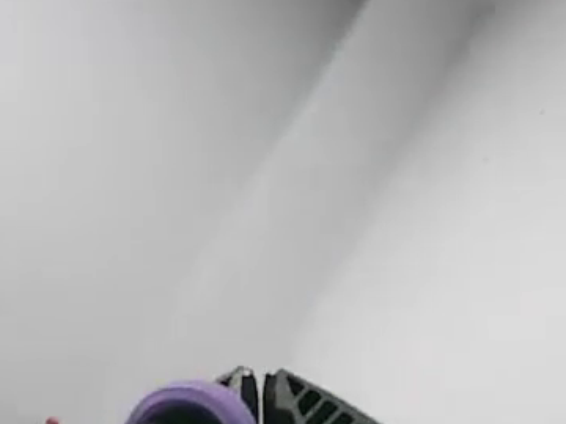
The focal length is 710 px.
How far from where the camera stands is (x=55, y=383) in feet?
6.37

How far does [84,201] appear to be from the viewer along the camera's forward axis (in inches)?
81.74

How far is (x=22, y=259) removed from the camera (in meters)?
1.98

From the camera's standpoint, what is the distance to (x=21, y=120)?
6.768ft

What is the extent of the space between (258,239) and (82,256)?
503 mm

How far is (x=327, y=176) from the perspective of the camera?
220.7cm

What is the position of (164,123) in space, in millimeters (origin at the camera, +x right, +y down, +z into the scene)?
(-363, -271, 2220)

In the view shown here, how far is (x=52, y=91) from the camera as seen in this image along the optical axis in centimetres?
211.6

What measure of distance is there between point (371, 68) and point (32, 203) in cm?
112.0

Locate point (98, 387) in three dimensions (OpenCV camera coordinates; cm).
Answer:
(-51.5, 49.0, 198.0)

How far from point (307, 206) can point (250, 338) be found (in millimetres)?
436

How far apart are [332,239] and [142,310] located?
1.987 feet

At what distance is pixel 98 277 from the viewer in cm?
204.6

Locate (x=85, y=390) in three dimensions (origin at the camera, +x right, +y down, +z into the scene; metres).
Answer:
(-0.546, 0.495, 1.966)

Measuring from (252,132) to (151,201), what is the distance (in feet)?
1.33

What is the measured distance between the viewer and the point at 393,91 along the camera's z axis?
7.669ft

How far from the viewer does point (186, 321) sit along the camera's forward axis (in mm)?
1995

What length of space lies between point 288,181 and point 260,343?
1.622 ft
